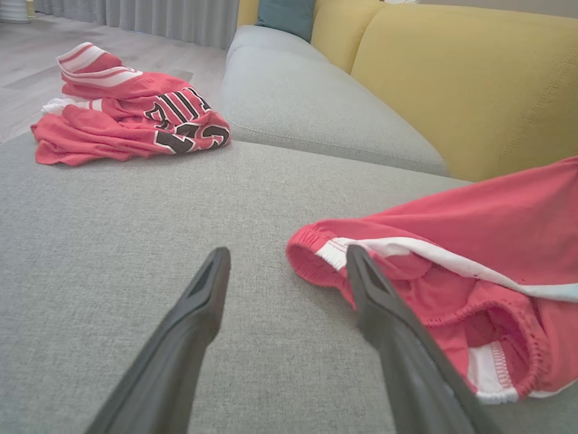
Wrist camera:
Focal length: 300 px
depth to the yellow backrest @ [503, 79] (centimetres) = 64.1
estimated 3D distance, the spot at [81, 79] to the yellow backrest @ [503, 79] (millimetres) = 784
